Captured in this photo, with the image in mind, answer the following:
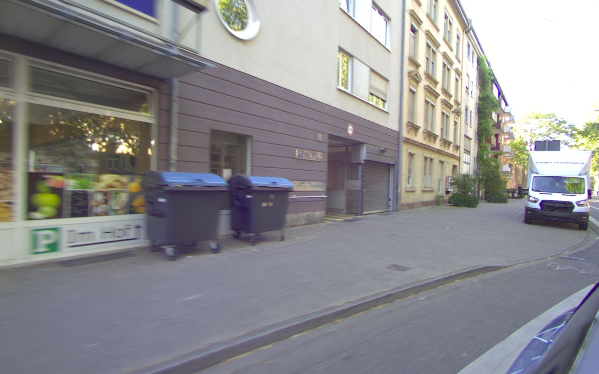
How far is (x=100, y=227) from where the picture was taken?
5.36 m

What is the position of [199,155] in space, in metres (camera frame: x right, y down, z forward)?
(-2.06, -0.57, 6.65)

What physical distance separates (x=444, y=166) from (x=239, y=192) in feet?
64.7

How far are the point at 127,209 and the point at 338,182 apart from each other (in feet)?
41.9

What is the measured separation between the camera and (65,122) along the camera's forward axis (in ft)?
32.5

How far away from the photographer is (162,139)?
19.8ft

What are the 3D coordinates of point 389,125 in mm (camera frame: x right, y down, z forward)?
(4364, -2588, 14397)

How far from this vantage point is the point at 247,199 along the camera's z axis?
258 inches

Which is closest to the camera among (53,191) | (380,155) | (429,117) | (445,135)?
(53,191)

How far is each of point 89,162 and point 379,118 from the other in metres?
10.9

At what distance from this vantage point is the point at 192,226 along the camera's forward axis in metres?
5.33

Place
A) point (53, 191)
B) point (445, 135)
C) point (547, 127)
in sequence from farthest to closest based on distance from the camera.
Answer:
point (547, 127) → point (445, 135) → point (53, 191)

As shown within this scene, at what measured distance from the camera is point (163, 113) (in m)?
6.01

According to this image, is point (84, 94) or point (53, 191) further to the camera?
point (84, 94)

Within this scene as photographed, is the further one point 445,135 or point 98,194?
point 445,135

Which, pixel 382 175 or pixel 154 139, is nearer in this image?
pixel 154 139

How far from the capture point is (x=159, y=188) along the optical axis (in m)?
5.00

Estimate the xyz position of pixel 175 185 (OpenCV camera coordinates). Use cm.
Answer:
(-193, 4, 497)

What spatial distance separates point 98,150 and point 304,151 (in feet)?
17.7

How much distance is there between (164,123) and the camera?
6.04 meters

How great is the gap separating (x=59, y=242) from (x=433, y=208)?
16.8 meters

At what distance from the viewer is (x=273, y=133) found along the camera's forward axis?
27.6 ft

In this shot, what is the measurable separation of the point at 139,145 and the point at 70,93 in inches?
62.0
